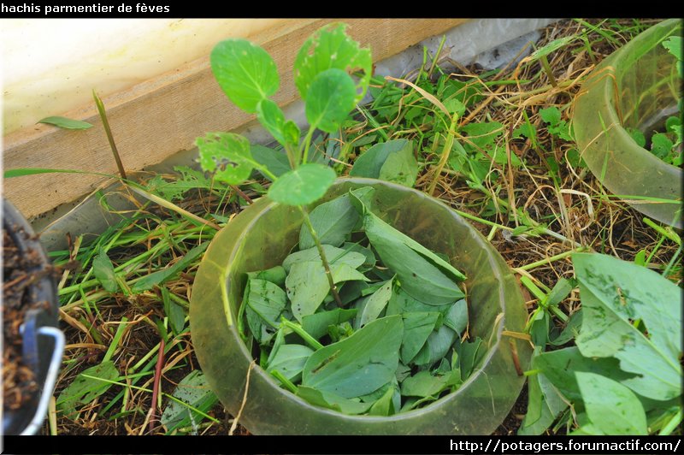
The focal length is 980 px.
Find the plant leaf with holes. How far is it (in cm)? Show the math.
Pixel: (357, 360)
Endpoints: (303, 385), (403, 334)
Size in the image = sqrt((403 - 303)**2 + (385 - 334)**2) = 112 px
True size ~ 6.1 cm
Distance = focal length * true size / size in the image = 980 * 6.1 / 112 = 53.4 cm
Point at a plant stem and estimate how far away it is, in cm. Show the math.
Pixel: (322, 257)
Endpoints: (299, 205), (341, 307)
Size in the image = sqrt((341 - 299)**2 + (307 - 205)**2) = 110 px
True size ~ 5.9 cm
Distance = focal length * true size / size in the image = 980 * 5.9 / 110 = 52.6 cm
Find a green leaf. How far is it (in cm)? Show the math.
Pixel: (413, 263)
Endpoints: (363, 221), (456, 299)
Size in the image = sqrt((456 - 363)**2 + (299 - 221)**2) = 121 px
True size ~ 7.1 cm
Distance = focal length * true size / size in the image = 980 * 7.1 / 121 = 57.5 cm
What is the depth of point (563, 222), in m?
0.661
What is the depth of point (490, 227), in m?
0.663
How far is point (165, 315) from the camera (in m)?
0.615
